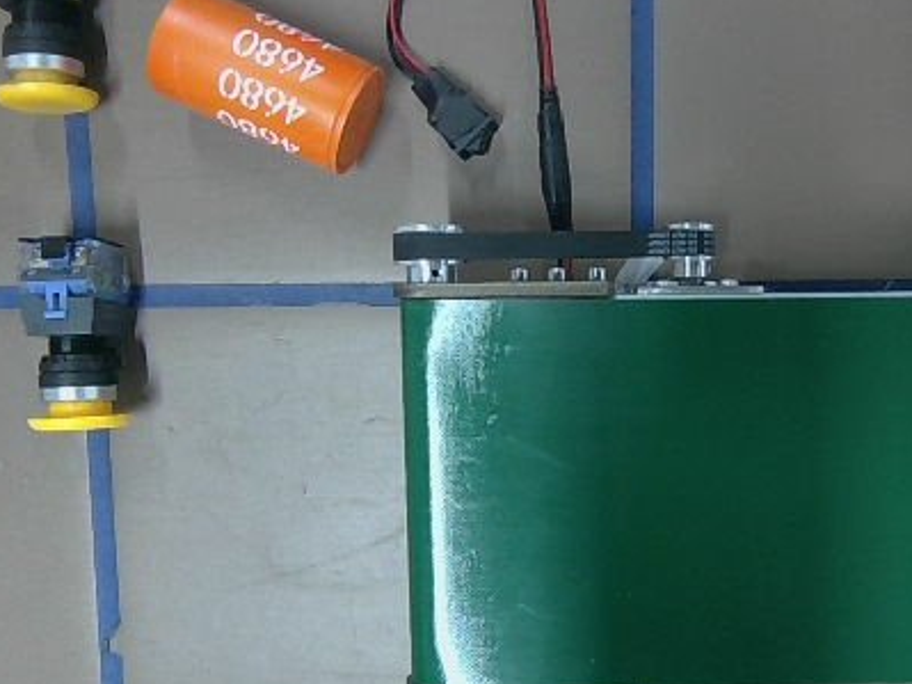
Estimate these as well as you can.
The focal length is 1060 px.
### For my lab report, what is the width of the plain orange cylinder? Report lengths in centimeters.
4.5 cm

